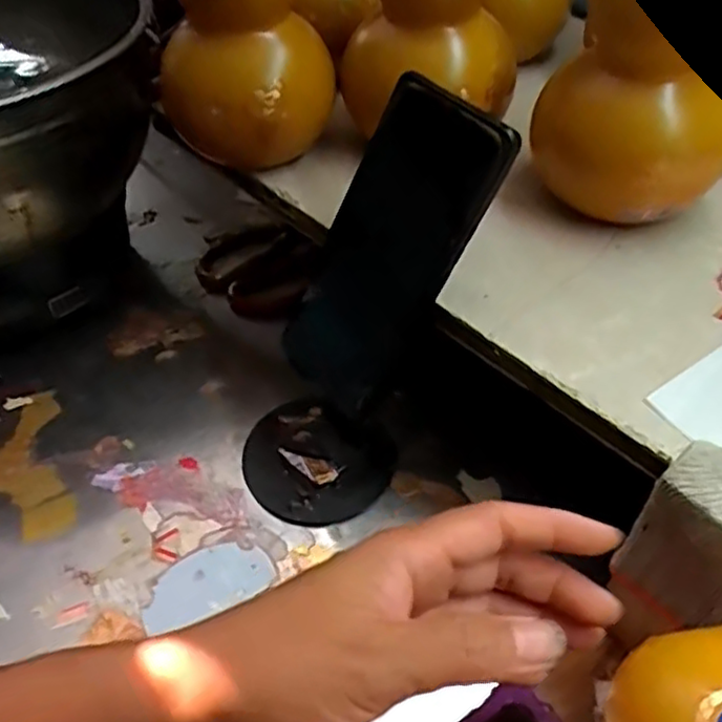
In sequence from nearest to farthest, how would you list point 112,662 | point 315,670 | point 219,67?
1. point 315,670
2. point 112,662
3. point 219,67

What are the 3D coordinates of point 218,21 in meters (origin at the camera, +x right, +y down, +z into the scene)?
(-0.074, -0.178, 0.372)

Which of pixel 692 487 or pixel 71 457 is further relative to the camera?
pixel 71 457

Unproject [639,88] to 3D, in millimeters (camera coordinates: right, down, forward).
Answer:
(137, -134, 348)

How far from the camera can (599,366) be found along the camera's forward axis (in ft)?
1.053

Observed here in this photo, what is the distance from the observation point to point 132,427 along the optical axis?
1.499 feet

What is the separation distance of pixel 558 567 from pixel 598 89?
233mm

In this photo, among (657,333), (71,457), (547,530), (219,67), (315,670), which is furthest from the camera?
(71,457)

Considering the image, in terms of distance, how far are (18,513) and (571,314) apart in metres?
0.332

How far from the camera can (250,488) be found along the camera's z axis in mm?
426

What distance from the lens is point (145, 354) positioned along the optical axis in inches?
20.10

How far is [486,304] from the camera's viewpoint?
1.154ft

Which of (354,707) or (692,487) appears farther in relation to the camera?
(692,487)

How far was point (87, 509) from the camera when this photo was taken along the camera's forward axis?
419 mm

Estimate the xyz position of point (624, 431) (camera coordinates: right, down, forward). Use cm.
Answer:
(11.1, 3.0, 29.8)

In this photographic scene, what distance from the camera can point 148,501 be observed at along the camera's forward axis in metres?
0.421

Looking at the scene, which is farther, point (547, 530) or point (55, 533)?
point (55, 533)

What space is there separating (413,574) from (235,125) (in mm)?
278

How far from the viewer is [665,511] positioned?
0.861ft

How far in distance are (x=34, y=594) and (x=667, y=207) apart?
39.3 cm

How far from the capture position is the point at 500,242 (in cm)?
37.7

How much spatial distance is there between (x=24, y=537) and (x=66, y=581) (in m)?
0.043

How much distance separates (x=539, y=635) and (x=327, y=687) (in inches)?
2.65
